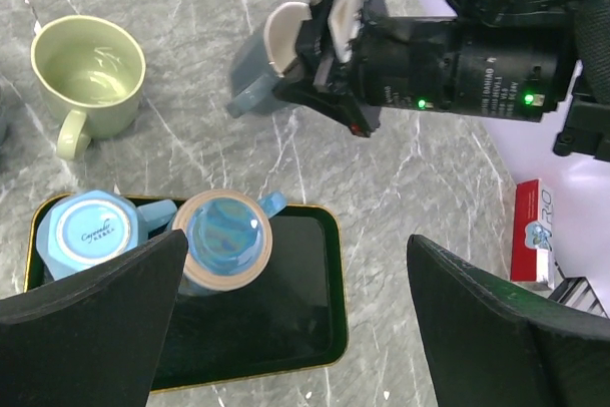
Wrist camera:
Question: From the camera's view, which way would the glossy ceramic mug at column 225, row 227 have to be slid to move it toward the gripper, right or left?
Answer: right

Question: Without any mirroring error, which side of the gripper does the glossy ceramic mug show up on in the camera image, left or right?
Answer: left

